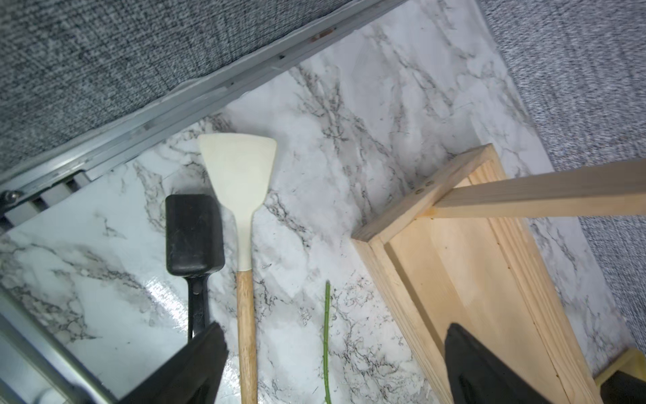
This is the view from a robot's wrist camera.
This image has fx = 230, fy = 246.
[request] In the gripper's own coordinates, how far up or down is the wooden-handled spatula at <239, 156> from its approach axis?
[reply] Up 28mm
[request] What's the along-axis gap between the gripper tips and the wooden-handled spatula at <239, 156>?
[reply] 158mm
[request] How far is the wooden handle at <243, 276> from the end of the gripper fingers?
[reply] 171mm
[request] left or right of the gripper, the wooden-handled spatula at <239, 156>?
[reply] Left
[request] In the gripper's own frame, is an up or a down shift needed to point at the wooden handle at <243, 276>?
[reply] Down
